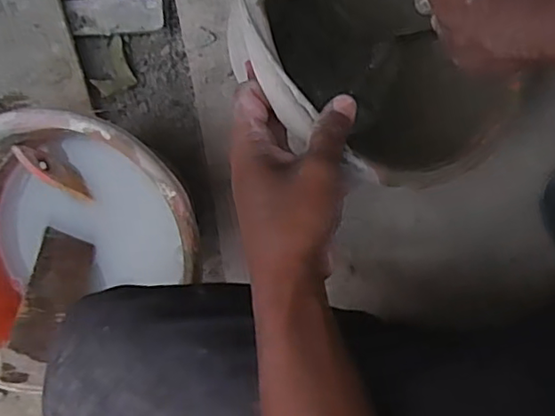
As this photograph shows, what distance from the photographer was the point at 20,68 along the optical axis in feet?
2.100

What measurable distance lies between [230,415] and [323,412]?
61mm

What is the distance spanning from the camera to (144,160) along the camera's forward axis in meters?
0.505

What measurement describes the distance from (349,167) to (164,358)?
16.1 centimetres

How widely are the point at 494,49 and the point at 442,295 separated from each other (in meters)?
0.392

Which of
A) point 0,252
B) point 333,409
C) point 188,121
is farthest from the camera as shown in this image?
point 188,121

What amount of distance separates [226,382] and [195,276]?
6.98 inches

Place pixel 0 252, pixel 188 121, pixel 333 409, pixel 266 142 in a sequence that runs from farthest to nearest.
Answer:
pixel 188 121 > pixel 0 252 > pixel 266 142 > pixel 333 409

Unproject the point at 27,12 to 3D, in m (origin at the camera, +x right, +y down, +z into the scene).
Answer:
(-0.248, -0.194, 0.614)

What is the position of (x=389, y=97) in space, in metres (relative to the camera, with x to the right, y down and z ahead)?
(0.103, -0.102, 0.554)

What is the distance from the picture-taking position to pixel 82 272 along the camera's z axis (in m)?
0.582

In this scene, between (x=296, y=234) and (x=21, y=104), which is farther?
(x=21, y=104)

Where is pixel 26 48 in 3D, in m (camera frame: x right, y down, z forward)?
(-0.255, -0.163, 0.630)

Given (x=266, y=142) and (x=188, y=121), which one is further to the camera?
(x=188, y=121)

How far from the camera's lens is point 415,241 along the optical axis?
632 mm

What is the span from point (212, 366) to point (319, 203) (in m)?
0.114

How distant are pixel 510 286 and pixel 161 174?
1.234ft

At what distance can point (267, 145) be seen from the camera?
36.2cm

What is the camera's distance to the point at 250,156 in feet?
1.178

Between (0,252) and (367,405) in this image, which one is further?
(0,252)

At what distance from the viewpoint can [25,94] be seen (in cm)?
65.1

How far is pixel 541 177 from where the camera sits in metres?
0.584

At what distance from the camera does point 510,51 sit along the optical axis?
289 millimetres
